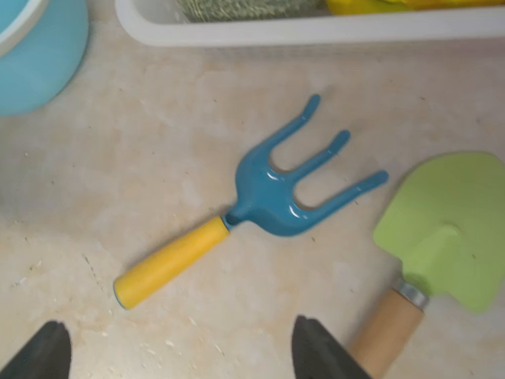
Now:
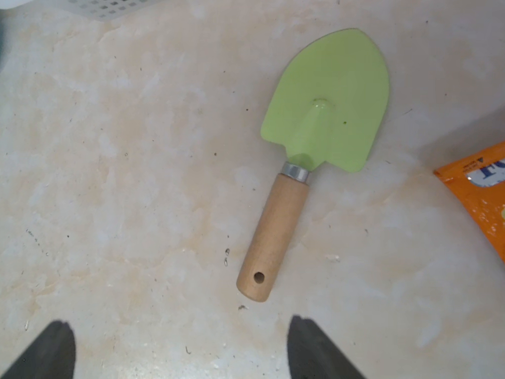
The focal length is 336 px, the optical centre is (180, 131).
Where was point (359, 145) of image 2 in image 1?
[484, 284]
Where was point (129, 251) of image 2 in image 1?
[198, 313]
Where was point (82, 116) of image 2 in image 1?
[167, 152]
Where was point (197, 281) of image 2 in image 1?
[270, 369]
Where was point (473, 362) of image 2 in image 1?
out of view
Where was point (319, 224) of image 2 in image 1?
[419, 350]
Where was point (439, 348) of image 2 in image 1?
out of view
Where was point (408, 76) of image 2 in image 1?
out of view
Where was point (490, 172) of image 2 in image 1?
out of view
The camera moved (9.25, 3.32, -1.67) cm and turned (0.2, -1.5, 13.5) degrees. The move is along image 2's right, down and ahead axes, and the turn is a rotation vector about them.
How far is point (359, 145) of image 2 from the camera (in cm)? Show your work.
Same point in image 1: (484, 284)
Lens distortion: small, but non-square pixels can throw off triangulation
Estimated depth: about 21.8 cm
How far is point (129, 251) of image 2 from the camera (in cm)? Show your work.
Same point in image 1: (198, 313)
Lens distortion: small, but non-square pixels can throw off triangulation
Estimated depth: about 27.5 cm
